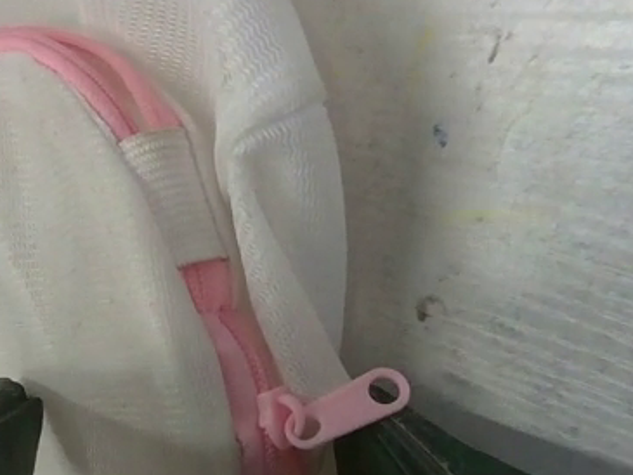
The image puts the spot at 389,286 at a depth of 14.8 centimeters.
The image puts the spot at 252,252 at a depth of 12.5 centimeters.
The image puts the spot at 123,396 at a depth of 13.0 centimeters.
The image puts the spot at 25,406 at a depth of 12.7 centimeters.
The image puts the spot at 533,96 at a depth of 13.0 centimeters.
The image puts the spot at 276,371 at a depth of 12.9 centimeters.
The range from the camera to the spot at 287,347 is 12.6 centimeters.
